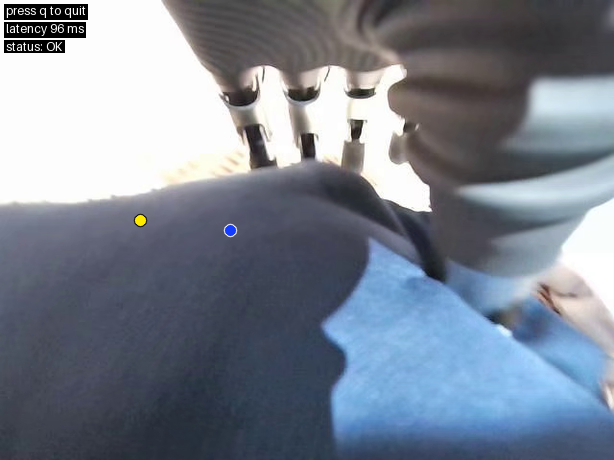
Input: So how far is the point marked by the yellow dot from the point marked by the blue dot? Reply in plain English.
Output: They're about 0.023 metres apart.
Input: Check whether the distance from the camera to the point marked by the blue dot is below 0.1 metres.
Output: Yes
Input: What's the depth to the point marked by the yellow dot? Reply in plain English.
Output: Somewhere near 0.073 metres.
